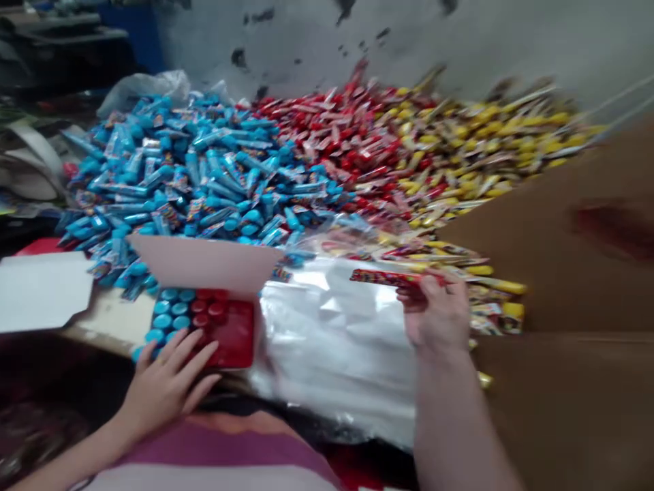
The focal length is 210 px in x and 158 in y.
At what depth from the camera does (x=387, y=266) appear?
581 millimetres

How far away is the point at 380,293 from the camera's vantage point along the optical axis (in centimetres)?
51.4

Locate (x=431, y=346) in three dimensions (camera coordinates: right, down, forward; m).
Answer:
(0.114, 0.162, 0.322)

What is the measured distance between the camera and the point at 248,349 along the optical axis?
1.186 ft

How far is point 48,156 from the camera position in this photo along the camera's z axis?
9.91 inches

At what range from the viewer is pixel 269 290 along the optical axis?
0.45m

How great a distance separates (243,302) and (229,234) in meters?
0.20

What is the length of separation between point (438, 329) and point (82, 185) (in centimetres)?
68.7

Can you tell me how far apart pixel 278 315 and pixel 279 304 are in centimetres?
2.9

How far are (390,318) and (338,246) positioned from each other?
248 mm

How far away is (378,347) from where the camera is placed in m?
0.46

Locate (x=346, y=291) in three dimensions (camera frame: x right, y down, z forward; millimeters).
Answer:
(33, 129, 495)

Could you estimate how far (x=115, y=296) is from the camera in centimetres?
31.7

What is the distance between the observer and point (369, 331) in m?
0.47

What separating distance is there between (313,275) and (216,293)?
235 mm

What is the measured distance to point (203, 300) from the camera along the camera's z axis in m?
0.31

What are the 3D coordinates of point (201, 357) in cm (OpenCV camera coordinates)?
(-15.8, 19.7, 24.2)

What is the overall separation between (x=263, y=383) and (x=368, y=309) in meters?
0.27
